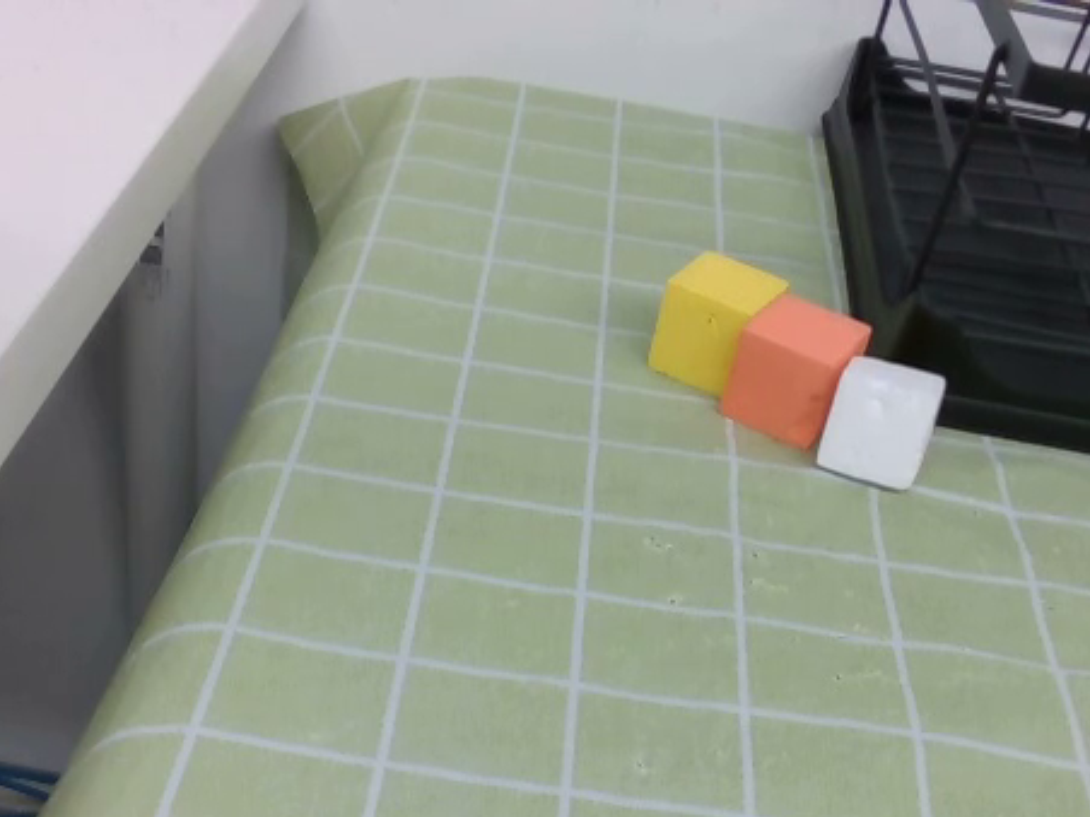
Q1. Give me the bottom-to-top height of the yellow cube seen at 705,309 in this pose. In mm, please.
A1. 35

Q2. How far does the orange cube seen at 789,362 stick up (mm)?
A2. 36

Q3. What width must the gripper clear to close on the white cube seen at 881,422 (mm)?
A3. 33

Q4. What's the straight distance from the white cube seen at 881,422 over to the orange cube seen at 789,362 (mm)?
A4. 38

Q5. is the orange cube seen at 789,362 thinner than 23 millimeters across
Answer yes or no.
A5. No.

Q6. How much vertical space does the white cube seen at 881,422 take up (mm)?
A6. 35

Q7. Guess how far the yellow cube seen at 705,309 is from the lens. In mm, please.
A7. 518

